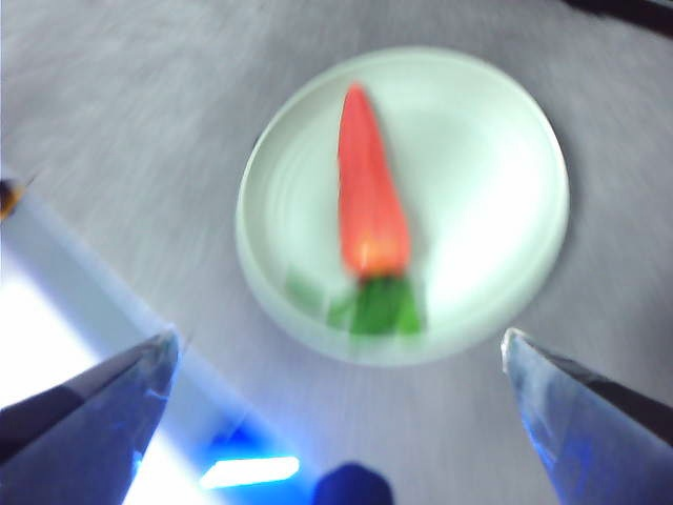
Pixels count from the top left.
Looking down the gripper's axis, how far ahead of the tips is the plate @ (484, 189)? 17.3 cm
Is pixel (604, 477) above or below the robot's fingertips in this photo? below
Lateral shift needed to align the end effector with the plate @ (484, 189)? 8.7 cm to the right
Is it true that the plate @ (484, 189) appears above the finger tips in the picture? yes
